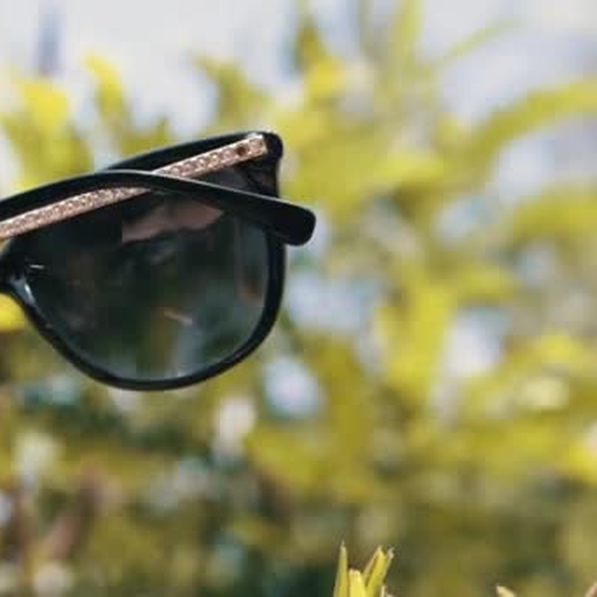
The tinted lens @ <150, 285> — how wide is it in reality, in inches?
Approximately 2.2 in.

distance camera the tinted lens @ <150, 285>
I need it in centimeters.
Approximately 59.2 cm.

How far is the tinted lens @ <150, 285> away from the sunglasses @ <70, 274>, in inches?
Approximately 1.2 in.

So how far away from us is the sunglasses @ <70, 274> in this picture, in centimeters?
Approximately 57.0 cm.

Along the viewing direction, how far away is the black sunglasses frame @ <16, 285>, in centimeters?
Approximately 56.5 cm.

